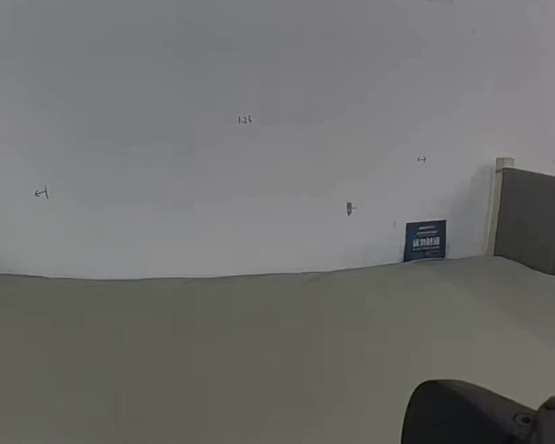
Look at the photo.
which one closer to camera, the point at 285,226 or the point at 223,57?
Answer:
the point at 223,57
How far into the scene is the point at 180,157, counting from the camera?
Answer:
~107.8 centimeters
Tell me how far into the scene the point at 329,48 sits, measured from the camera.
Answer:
~109.9 centimeters
